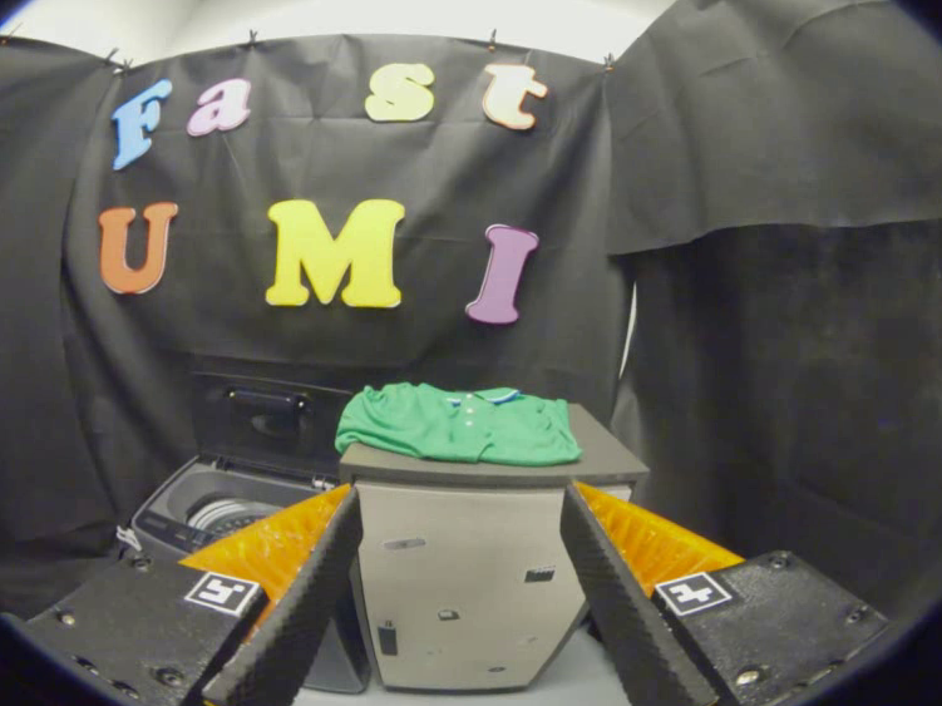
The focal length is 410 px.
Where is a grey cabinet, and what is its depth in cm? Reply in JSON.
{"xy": [457, 592], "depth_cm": 49.9}
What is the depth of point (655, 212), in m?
0.79
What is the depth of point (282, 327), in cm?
99.0
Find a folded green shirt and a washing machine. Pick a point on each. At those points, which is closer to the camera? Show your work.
Folded green shirt: pixel (460, 426), depth ~ 53.8 cm
Washing machine: pixel (207, 505), depth ~ 62.7 cm
Depths: 53.8 < 62.7
Closer: folded green shirt
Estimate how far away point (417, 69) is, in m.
0.91
